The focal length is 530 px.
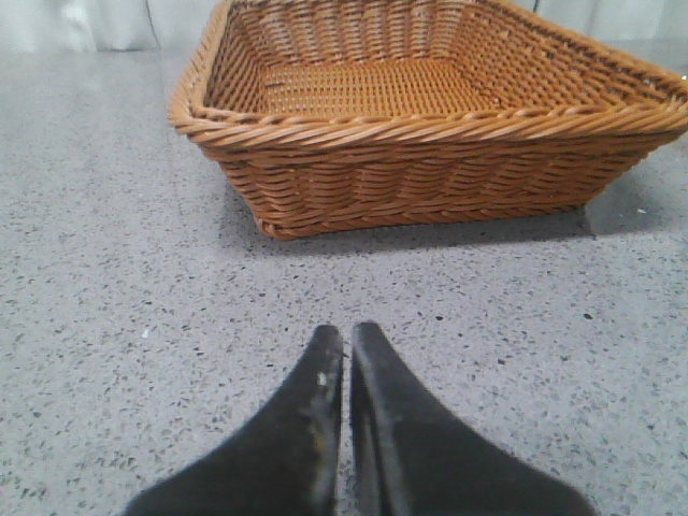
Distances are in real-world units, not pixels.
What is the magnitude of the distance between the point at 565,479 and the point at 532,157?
5.07 inches

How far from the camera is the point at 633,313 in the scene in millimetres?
216

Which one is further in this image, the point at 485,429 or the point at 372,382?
the point at 485,429

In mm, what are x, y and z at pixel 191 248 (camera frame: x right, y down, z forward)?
(-73, 6, 253)

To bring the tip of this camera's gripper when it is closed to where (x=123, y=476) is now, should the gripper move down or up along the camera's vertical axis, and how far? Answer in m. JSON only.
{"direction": "down", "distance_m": 0.036}

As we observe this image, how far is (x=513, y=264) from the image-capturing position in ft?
0.797

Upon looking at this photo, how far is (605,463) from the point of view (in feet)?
0.518

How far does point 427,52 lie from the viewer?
0.502 m

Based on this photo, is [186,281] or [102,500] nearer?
[102,500]

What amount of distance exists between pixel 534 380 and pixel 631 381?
0.110 feet

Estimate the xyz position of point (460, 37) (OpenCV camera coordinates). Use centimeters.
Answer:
(10.5, -18.1, 48.4)

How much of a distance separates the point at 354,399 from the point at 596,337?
143 mm

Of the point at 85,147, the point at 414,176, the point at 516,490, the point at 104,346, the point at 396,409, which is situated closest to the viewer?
the point at 516,490

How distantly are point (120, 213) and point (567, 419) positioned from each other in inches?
9.06

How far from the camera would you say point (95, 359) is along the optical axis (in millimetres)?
193

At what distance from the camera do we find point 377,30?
1.607 feet

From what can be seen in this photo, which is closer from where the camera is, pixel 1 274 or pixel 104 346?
pixel 104 346

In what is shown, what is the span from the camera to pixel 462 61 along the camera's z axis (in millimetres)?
469

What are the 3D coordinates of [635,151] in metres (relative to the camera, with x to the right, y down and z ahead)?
(0.127, -0.037, 0.234)

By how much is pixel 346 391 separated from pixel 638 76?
229 millimetres

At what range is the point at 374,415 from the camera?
0.246 feet

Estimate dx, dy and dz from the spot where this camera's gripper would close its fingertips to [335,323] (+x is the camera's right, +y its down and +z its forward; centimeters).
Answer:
(-0.3, 0.1, 9.3)

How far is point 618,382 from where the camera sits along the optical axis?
18.5 centimetres

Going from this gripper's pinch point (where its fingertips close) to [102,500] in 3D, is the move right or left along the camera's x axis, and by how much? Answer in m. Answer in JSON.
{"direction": "left", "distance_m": 0.066}

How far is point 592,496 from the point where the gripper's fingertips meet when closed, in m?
0.087

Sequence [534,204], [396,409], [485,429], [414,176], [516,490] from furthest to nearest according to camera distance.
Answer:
[534,204], [414,176], [485,429], [396,409], [516,490]

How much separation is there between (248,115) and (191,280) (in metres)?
0.078
